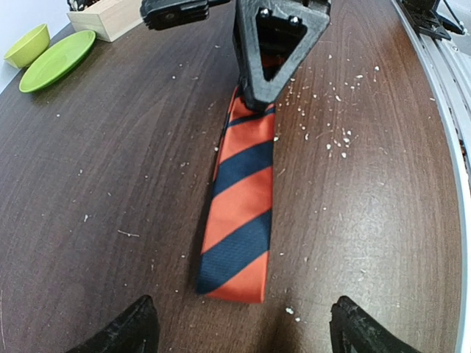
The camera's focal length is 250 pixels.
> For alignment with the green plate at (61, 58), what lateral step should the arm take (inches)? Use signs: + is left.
12
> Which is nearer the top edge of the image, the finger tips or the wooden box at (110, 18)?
The wooden box at (110, 18).
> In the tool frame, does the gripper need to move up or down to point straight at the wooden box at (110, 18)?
up
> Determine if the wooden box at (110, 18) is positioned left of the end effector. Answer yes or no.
Yes.
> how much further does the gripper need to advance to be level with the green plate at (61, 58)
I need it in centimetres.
29
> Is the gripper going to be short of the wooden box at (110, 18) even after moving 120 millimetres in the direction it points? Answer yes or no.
Yes.
